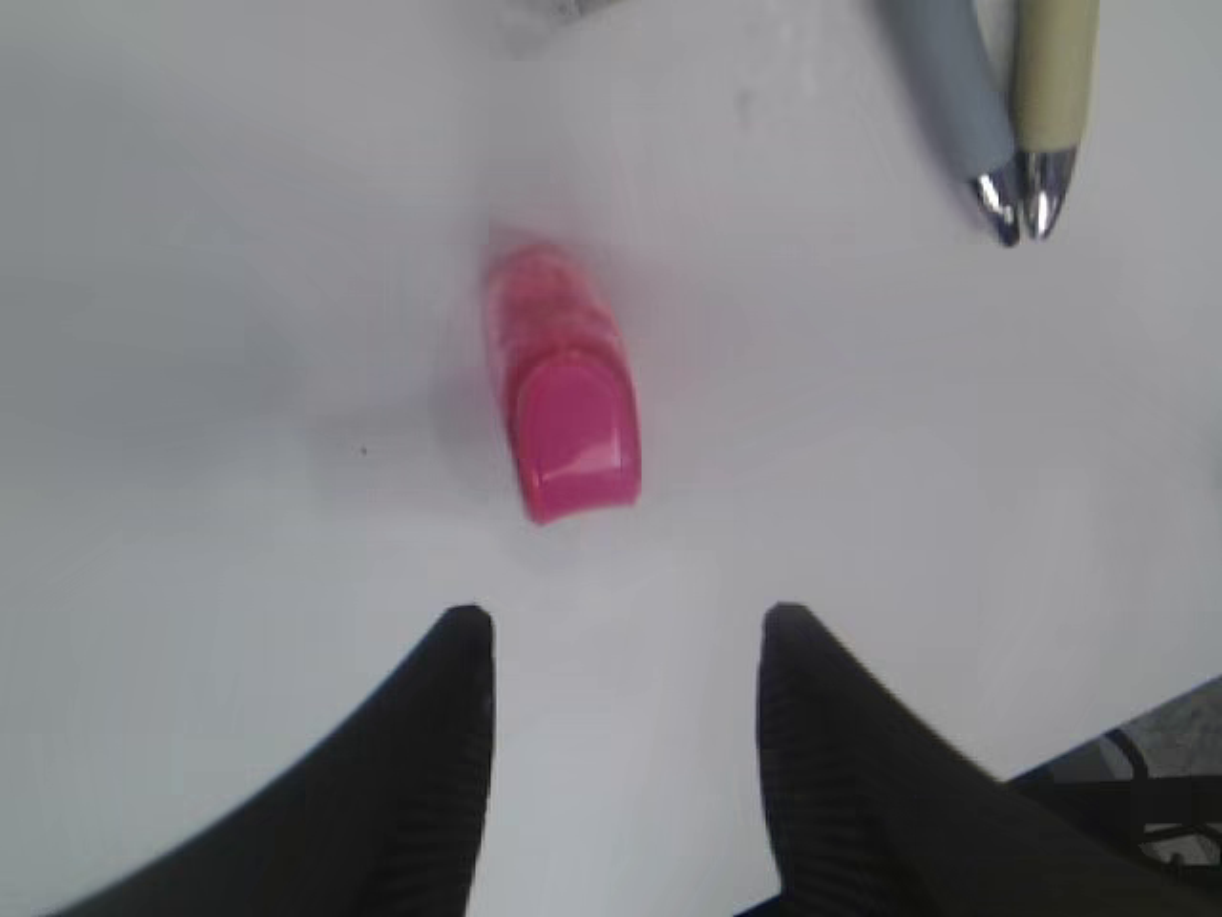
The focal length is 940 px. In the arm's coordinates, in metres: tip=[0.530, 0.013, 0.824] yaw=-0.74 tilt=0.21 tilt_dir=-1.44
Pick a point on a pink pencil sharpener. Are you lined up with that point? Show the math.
Pink pencil sharpener: at (564, 411)
Spot straight below the gripper: (573, 444)
Gap right in the picture ≈ -0.005 m
Gap up in the picture ≈ 0.026 m
Picture right, in the arm's axes = (cos(yaw), sin(yaw)) = (cos(-0.74), sin(-0.74)) = (0.738, -0.674)
Picture up, in the arm's axes = (-sin(yaw), cos(yaw)) = (0.674, 0.738)
Move = gap right × picture right + gap up × picture up = -0.005 × (0.738, -0.674) + 0.026 × (0.674, 0.738) = (0.014, 0.023) m
Goal = tip + move = (0.530, 0.013) + (0.014, 0.023) = (0.544, 0.036) m
Length of the move = √(0.014² + 0.023²) = 0.027 m
Lined up (within 0.02 m)? 0.027 ≥ 0.02, so no
